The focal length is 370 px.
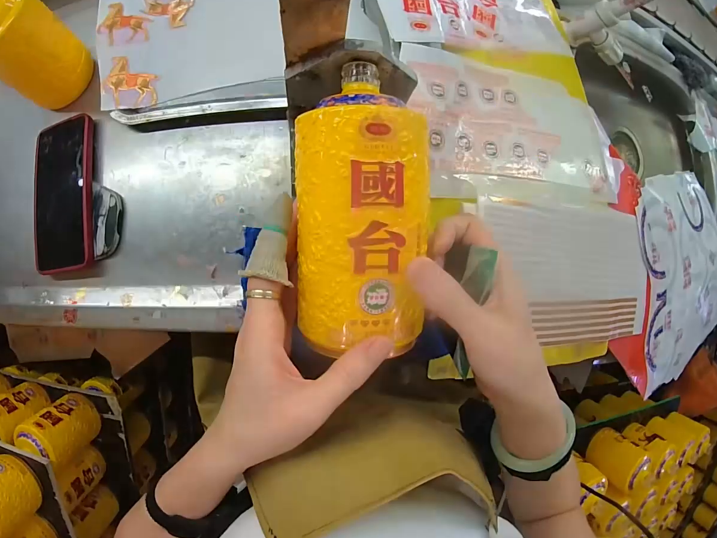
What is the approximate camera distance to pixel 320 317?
22.3 cm

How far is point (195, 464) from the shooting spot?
20.9 centimetres

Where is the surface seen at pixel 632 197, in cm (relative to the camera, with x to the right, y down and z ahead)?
(37.0, -9.2, 38.3)

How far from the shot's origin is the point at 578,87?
36.5 cm

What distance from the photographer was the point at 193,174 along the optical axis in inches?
12.40

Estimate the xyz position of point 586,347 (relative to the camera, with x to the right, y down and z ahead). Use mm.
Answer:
(272, 87, 365)

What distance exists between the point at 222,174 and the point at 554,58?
1.394ft

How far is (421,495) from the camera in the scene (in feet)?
0.657

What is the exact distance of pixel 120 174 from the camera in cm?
30.5

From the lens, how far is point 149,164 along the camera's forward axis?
1.015 feet

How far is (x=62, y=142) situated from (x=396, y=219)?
1.163ft

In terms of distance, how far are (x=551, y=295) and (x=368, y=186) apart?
0.822 feet

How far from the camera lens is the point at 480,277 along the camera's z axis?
221 mm

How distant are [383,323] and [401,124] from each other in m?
0.115

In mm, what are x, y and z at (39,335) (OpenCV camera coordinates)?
(-607, 131, 505)

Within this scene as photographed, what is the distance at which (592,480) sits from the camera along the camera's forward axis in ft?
1.500
